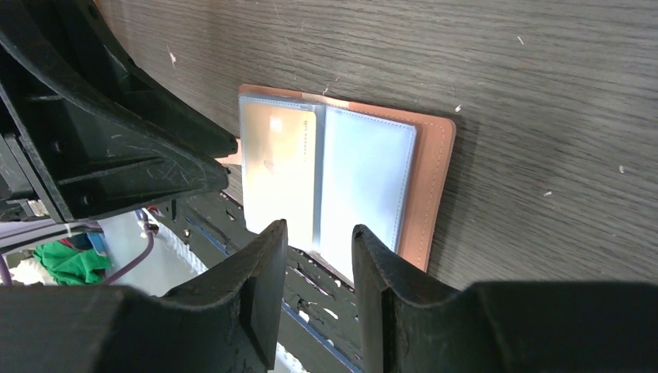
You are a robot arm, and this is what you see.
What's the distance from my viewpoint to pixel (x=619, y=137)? about 11.1cm
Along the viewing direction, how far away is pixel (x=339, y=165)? about 18.1cm
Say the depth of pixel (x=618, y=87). about 10.8cm
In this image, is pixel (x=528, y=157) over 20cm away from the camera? no
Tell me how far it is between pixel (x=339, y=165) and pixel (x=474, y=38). about 8.5cm
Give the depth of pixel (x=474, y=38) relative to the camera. about 13.4cm
